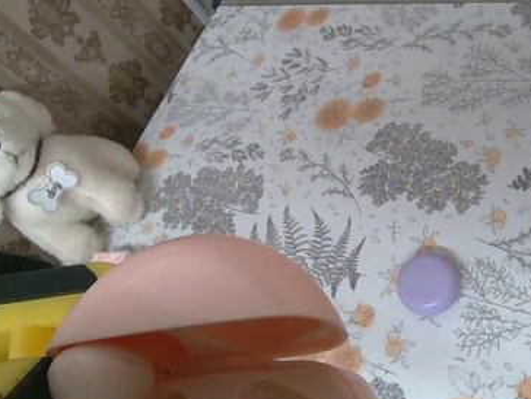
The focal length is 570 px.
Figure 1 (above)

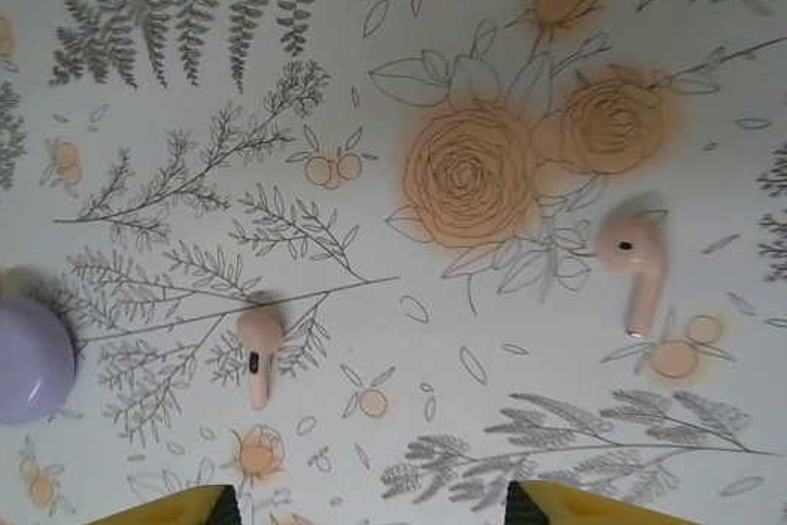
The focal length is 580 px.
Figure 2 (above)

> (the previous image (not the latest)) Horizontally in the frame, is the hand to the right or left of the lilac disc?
left
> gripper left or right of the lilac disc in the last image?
right
